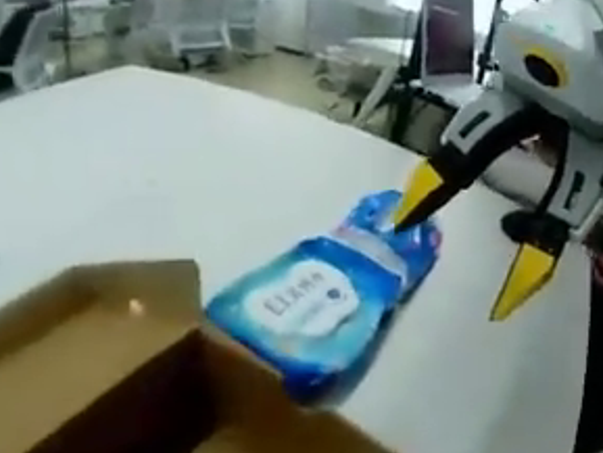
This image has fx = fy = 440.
Query: Hey, which is nearer the camera, the point at [34, 49] or the point at [243, 136]?
Result: point at [243, 136]
Query: So how far is the point at [34, 49] from the point at [130, 399] (centimeters)?
Result: 255.8
Query: The point at [130, 399] or the point at [211, 15]: which one is farther away from the camera?
Result: point at [211, 15]
